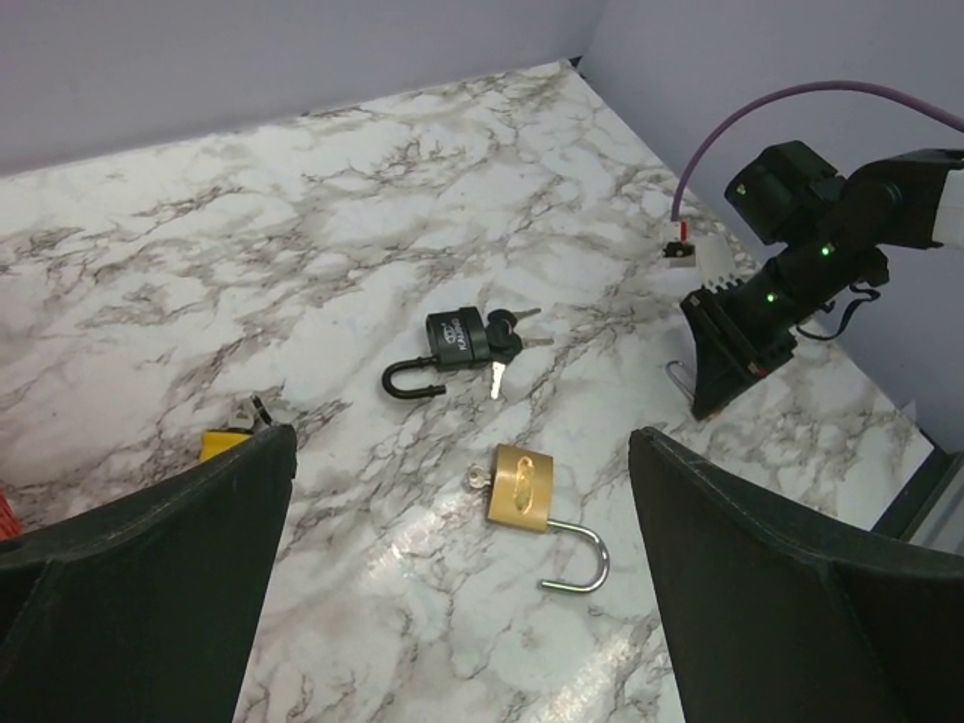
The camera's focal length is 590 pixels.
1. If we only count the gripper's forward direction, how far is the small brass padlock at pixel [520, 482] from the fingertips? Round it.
The small brass padlock at pixel [520, 482] is 16 cm ahead.
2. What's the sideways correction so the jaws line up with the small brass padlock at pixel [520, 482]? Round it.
About 3 cm right.
